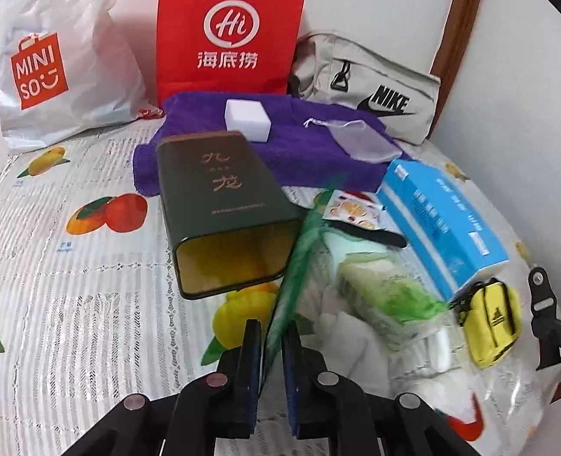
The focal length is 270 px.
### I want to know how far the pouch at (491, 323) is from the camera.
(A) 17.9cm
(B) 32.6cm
(A) 17.9cm

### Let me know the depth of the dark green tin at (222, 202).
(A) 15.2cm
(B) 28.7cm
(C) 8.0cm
(A) 15.2cm

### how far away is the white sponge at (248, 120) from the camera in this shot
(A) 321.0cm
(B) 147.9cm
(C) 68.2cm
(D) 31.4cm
(D) 31.4cm

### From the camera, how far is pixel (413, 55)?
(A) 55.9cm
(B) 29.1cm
(A) 55.9cm

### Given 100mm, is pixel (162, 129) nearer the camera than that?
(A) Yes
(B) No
(B) No

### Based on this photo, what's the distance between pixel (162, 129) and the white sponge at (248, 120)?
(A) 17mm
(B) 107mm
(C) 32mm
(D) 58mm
(B) 107mm

